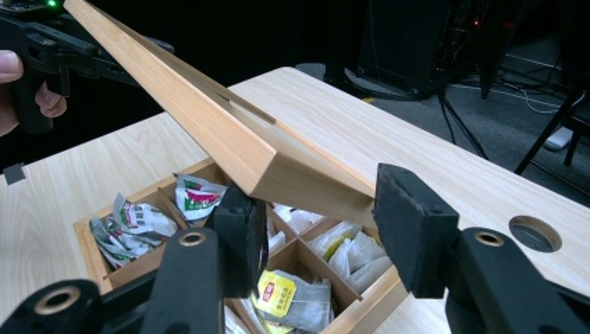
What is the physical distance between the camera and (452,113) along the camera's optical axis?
1.61 metres

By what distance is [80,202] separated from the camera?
1.312 ft

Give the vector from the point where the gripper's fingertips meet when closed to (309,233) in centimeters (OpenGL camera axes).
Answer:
(0.4, -5.1, -14.9)

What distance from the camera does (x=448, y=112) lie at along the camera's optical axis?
5.375 ft

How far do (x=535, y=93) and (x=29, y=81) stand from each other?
2233mm

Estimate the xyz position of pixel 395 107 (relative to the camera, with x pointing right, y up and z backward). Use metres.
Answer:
(0.568, 0.329, -1.692)

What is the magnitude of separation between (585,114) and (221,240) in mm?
1207

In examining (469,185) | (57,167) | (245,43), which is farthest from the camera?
(245,43)

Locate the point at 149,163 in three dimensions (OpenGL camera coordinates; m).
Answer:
(-0.218, 0.005, -0.453)

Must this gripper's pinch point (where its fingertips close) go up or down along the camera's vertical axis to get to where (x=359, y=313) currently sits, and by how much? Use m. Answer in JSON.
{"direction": "down", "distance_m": 0.095}

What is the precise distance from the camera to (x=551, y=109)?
1.62m

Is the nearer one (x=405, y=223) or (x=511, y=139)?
(x=405, y=223)

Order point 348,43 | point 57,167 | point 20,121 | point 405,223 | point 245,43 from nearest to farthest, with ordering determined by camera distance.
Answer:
point 405,223, point 20,121, point 57,167, point 245,43, point 348,43

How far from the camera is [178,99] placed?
0.09 metres

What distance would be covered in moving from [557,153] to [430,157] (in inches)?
52.98

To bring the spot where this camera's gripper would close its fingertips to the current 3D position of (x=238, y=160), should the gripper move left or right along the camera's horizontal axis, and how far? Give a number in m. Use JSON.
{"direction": "left", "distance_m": 0.022}

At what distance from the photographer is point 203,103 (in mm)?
86

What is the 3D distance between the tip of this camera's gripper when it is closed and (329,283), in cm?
15.2

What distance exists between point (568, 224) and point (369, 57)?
5.012 feet

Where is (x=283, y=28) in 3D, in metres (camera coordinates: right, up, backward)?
(-0.056, 0.678, -1.481)

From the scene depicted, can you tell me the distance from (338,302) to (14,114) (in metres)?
0.32

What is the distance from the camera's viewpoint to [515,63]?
1.92 metres

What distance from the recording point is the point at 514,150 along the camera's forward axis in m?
1.38

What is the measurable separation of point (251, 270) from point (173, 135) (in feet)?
1.57

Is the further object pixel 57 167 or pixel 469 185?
pixel 57 167

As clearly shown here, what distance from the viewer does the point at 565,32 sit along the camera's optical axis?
5.252ft

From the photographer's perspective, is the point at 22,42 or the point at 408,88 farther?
the point at 408,88
